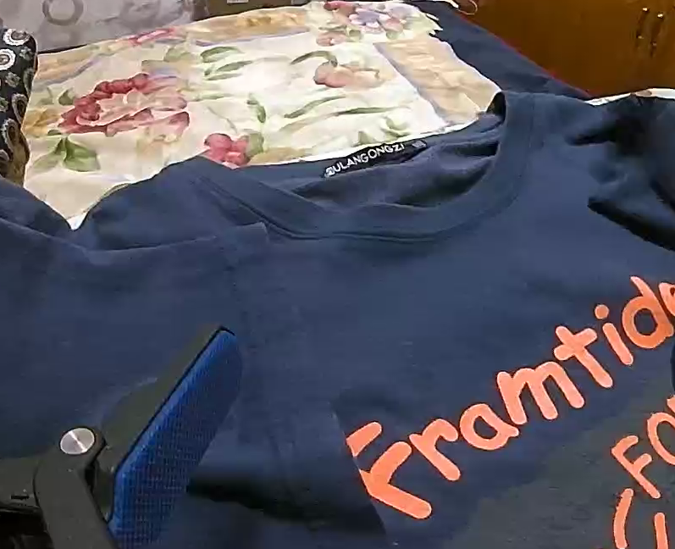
Prompt: Please tell me whether the point at x=143, y=133 or the navy T-shirt at x=383, y=296 is farther from the camera.
Response: the point at x=143, y=133

Prompt: If I'm looking through this camera, how far away is the point at x=621, y=214?
Response: 9.2 inches

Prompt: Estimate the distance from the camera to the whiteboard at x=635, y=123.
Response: not in the image

Prompt: Please tell me the depth of the point at x=361, y=157 as seen from the camera.
Response: 10.4 inches

